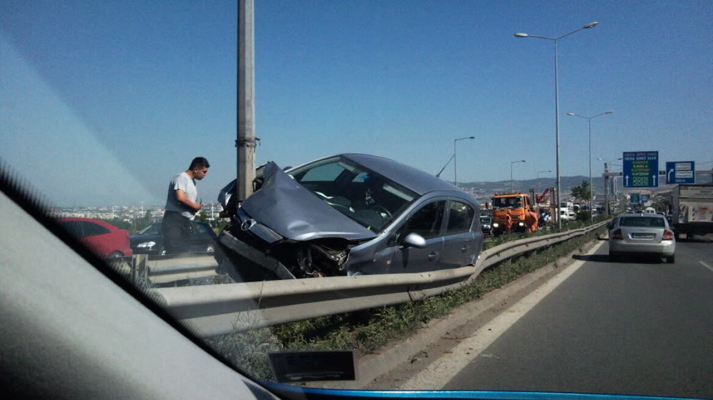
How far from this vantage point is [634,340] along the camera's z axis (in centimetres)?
616

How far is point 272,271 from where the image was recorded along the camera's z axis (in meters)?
5.16

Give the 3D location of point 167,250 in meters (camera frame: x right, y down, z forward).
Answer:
(-1.53, 0.41, 4.60)

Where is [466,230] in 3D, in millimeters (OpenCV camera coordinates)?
(1511, 425, 7848)

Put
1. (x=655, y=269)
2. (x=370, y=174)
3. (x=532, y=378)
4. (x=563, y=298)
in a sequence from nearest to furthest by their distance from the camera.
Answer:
(x=532, y=378) → (x=370, y=174) → (x=563, y=298) → (x=655, y=269)

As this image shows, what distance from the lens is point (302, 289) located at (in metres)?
4.00

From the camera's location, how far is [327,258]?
5258 millimetres

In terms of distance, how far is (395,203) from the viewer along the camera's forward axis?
6391 millimetres

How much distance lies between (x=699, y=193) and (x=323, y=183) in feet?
106

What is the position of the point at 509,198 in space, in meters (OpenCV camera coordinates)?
(9.77, -0.10, 36.38)

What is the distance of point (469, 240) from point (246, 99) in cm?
370

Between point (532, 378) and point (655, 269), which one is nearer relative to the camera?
point (532, 378)

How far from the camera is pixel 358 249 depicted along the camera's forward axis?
17.8ft

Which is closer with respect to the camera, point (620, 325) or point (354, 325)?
point (354, 325)

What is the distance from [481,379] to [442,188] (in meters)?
3.04

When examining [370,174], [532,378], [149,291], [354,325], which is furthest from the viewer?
[370,174]

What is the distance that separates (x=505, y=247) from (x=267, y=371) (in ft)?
26.7

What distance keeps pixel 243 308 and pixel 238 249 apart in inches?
84.0

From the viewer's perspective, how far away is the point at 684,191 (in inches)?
1288

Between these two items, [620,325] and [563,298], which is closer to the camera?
[620,325]

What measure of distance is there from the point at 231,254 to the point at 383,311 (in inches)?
65.3

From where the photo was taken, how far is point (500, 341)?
6066mm

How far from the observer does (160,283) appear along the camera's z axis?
317 cm
